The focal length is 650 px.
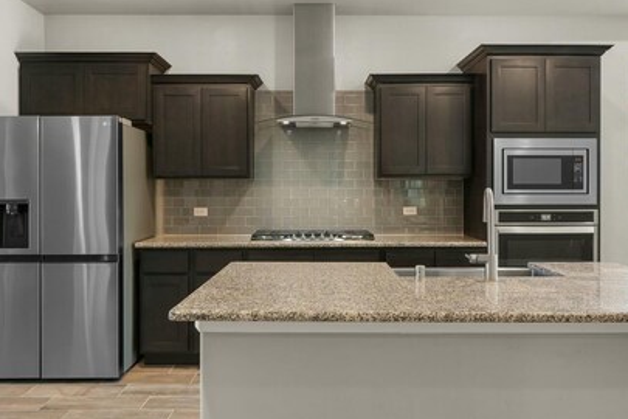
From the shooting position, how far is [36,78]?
4975 millimetres

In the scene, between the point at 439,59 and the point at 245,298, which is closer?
the point at 245,298

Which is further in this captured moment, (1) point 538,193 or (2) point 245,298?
(1) point 538,193

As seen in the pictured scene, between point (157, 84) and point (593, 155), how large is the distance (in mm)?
3357

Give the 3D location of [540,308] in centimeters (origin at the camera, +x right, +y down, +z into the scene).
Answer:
(73, 32, 210)

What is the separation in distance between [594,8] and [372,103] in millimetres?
1950

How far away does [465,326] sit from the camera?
7.27ft

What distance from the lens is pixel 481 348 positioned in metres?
2.26

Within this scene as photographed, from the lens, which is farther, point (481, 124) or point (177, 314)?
point (481, 124)

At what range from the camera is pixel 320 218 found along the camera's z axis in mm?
5568

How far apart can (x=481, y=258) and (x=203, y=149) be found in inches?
116

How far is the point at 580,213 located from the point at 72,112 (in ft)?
12.8

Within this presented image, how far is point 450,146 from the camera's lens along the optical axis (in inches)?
203

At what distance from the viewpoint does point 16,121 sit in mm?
4430

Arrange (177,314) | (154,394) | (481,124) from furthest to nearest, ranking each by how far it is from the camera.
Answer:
(481,124) → (154,394) → (177,314)

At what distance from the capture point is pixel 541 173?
4.80 meters

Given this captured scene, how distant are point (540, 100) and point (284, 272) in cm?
282

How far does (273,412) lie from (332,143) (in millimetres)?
3552

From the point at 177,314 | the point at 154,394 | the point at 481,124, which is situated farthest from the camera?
the point at 481,124

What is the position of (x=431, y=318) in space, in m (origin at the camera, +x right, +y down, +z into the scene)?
(0.36, 0.34, 2.02)

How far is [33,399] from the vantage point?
4155 mm

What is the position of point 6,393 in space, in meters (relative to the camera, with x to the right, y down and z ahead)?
(-2.00, 1.19, 4.30)

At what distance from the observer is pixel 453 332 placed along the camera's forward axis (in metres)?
2.24
